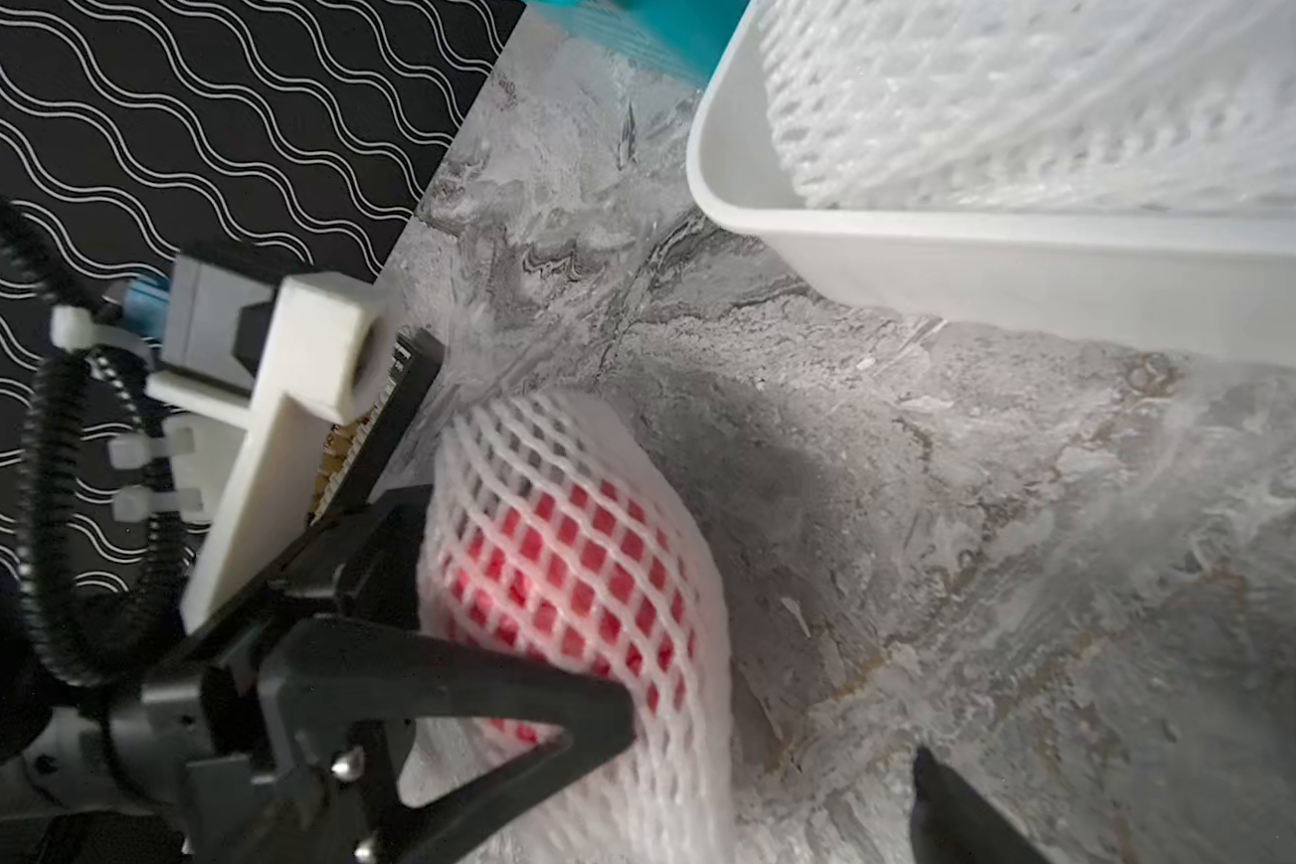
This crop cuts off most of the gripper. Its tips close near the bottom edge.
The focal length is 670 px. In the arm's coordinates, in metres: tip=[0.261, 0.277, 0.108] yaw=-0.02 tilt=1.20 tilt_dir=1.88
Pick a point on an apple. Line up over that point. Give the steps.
Apple: pixel (559, 568)
Going straight down, the gripper lands at: (904, 861)
Error right in the image ≈ -0.039 m
Error up in the image ≈ 0.053 m
Image right, in the arm's axes = (cos(yaw), sin(yaw)) = (cos(-0.02), sin(-0.02)) = (1.000, -0.020)
Image up, in the arm's axes = (-sin(yaw), cos(yaw)) = (0.020, 1.000)
Move = error right × image right + error up × image up = -0.039 × (1.000, -0.020) + 0.053 × (0.020, 1.000) = (-0.038, 0.054) m
Target = tip + move = (0.261, 0.277) + (-0.038, 0.054) = (0.223, 0.331) m
Length of the move = √((-0.038)² + 0.054²) = 0.066 m
Lined up before moving (within 0.02 m)? 0.066 ≥ 0.02, so no
